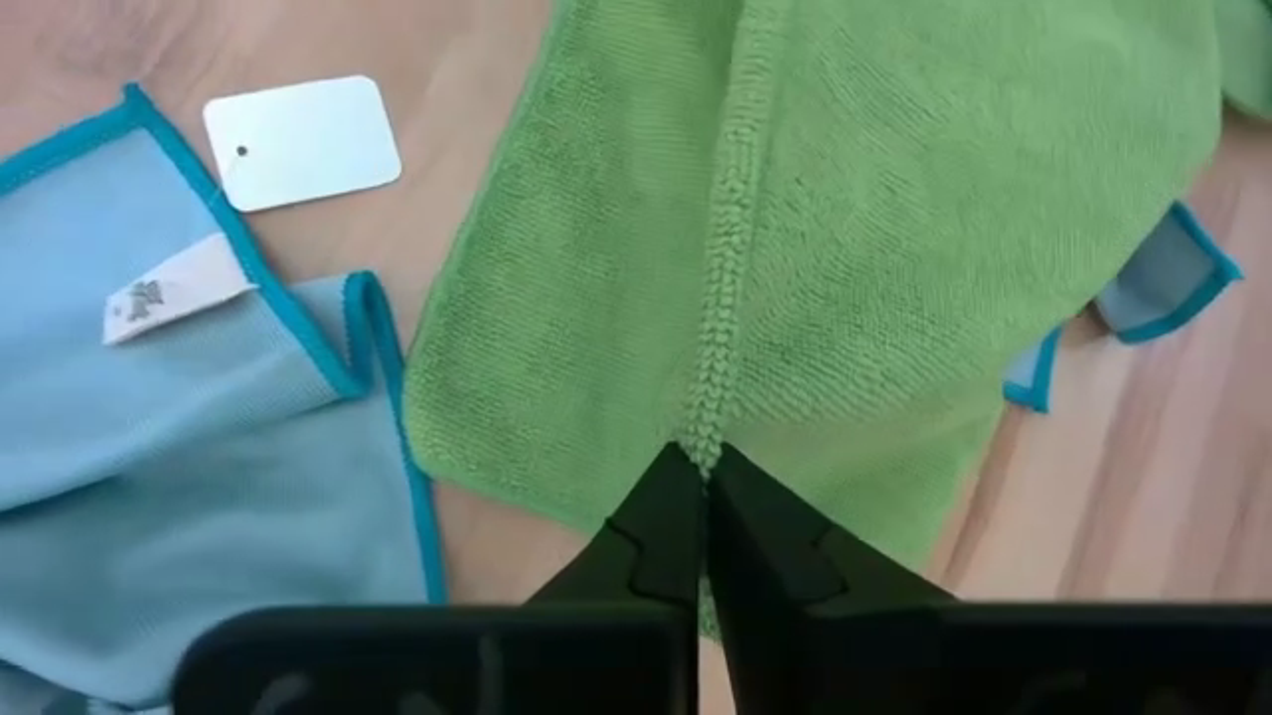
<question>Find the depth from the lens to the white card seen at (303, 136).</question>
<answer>About 19.3 centimeters</answer>
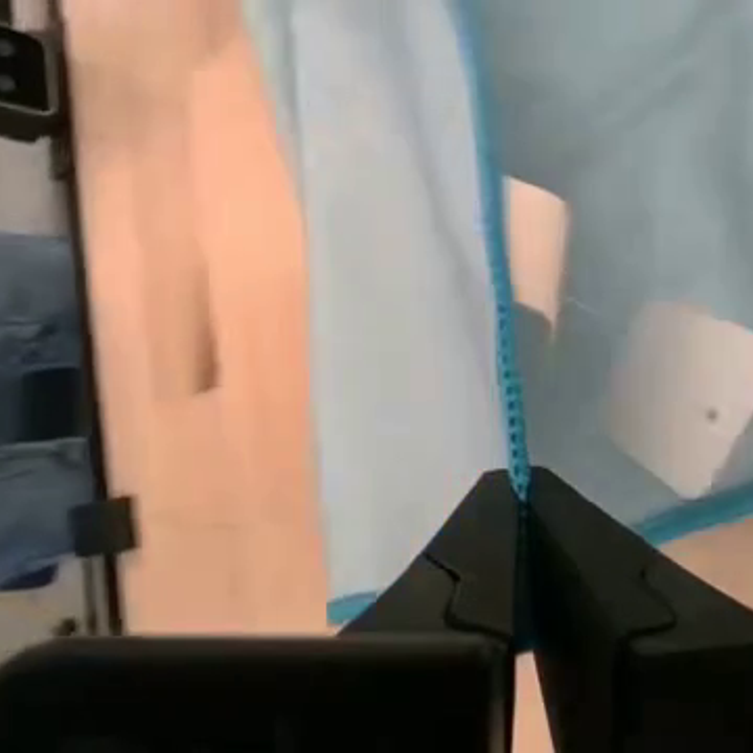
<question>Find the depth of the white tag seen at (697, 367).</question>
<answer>About 16.6 centimeters</answer>
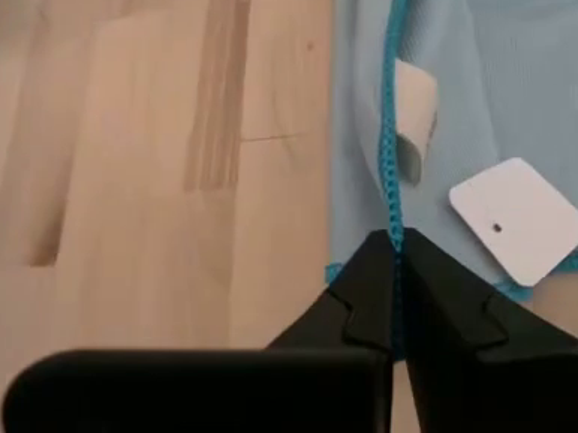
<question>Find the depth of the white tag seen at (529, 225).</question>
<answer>About 16.7 centimeters</answer>
